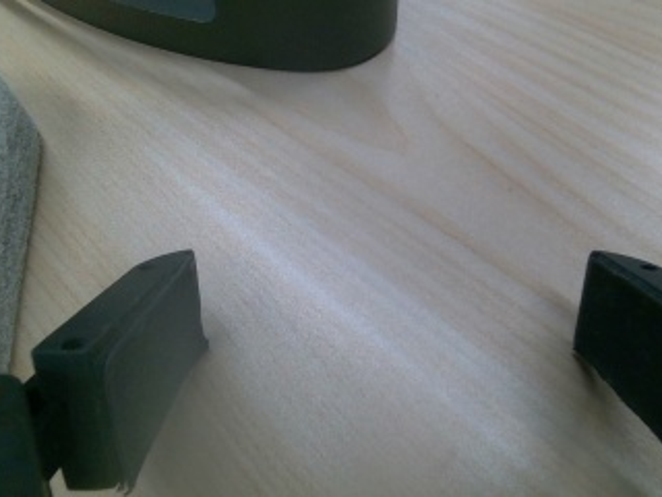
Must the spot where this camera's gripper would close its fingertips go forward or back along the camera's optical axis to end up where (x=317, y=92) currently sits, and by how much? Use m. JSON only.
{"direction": "forward", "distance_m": 0.026}

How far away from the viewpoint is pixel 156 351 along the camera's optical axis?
0.07 meters

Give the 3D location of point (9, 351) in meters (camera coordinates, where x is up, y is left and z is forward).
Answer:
(-0.022, 0.070, 0.100)

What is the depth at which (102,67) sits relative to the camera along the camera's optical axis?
14.6 cm

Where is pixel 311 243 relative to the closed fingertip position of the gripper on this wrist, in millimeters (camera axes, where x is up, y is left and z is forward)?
(8, 18, 1)

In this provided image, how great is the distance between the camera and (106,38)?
0.15 m

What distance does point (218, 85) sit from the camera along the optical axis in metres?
0.14

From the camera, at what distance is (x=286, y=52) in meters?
0.14

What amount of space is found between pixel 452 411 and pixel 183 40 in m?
0.13

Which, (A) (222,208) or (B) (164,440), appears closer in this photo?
(B) (164,440)

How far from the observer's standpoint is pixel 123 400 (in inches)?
2.43

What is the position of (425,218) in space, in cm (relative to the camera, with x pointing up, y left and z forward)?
(0.8, -2.4, 11.5)

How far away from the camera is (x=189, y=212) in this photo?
11.8 centimetres

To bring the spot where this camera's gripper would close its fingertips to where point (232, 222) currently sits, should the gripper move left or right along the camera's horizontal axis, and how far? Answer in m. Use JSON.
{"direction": "left", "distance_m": 0.038}

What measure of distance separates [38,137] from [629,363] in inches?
5.99

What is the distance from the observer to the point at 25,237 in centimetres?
11.4

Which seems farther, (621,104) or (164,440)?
(621,104)

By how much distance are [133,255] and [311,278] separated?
0.04 meters

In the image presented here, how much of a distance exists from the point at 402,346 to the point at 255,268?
40mm

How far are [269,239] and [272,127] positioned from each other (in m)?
0.04

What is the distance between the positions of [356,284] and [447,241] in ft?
0.09

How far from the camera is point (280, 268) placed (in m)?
0.11

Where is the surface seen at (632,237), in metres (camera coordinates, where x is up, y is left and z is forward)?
(0.003, -0.076, 0.110)

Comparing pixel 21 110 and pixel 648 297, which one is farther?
pixel 21 110

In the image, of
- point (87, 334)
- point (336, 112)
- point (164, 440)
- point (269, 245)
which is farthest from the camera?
point (336, 112)

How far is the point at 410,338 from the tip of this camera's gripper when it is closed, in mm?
19

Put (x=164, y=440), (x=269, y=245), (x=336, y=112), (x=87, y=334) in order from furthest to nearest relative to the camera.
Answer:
(x=336, y=112) → (x=269, y=245) → (x=164, y=440) → (x=87, y=334)
